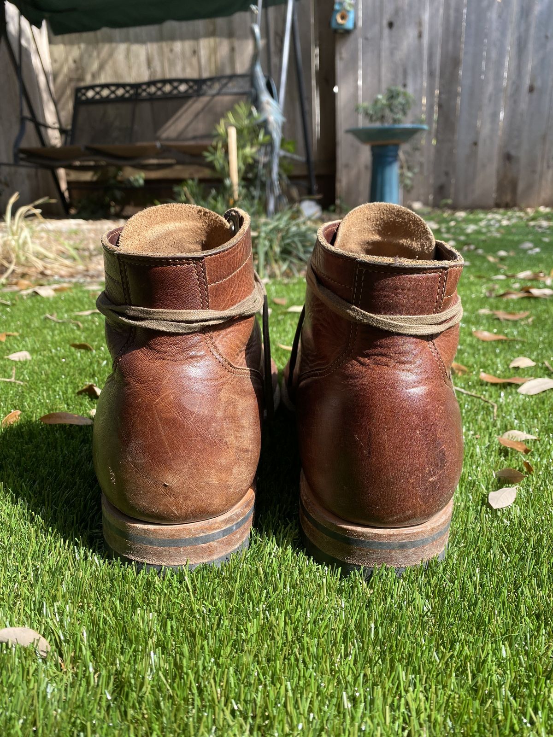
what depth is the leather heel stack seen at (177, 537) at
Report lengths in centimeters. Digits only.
35.3
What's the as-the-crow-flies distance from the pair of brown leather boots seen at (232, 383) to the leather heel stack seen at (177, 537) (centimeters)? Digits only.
8.4
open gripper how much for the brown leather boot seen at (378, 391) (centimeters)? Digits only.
8.7
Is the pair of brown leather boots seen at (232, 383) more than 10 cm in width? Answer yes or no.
Yes
